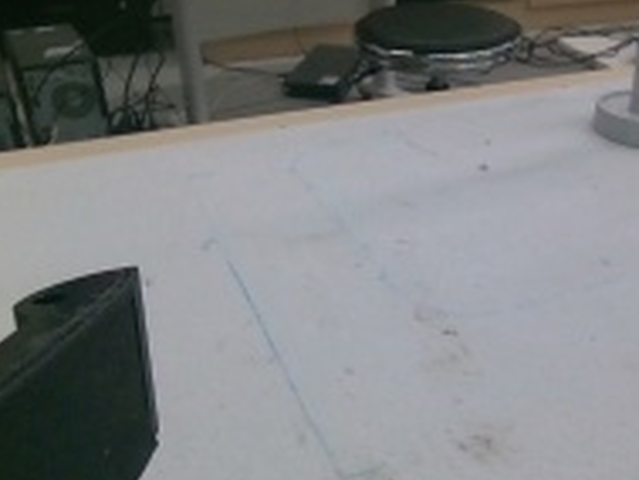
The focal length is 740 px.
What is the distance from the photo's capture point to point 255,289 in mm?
292

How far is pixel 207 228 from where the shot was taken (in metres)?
0.34

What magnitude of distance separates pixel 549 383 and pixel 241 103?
6.846 feet

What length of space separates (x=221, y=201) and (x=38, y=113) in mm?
1365

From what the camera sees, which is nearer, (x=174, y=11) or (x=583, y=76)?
(x=583, y=76)

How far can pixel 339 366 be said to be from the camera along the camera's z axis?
249mm

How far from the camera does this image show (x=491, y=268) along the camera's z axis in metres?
0.30

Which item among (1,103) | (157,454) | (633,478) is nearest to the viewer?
(633,478)

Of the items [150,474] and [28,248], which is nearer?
[150,474]

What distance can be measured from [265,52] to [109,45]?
22.00 inches

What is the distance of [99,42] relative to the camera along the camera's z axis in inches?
103.47

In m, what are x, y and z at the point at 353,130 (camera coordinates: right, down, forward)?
(0.021, -0.064, 0.430)

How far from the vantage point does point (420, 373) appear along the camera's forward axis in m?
0.24

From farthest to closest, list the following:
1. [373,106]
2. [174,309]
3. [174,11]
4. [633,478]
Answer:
[174,11] > [373,106] > [174,309] > [633,478]

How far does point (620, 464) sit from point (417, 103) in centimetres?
35.7

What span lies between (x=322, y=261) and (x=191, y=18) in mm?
1590

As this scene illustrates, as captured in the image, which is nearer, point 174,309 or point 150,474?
point 150,474

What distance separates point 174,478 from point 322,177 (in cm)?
19.7

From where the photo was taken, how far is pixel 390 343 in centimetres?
25.8

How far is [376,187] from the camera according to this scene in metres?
0.37

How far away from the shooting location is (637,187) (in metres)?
0.36

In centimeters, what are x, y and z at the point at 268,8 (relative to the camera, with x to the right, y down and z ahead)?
(-11.9, -58.2, 189.8)

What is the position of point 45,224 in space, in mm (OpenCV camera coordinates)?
(-119, -6, 344)
